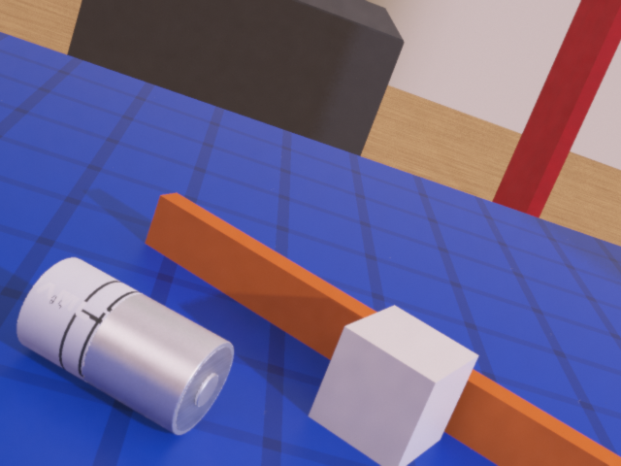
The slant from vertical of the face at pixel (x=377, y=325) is 90°.
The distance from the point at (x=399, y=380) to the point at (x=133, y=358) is 8.9cm.
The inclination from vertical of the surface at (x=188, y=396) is 0°.
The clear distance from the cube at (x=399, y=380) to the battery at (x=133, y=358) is 3.7cm.
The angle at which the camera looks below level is 20°.
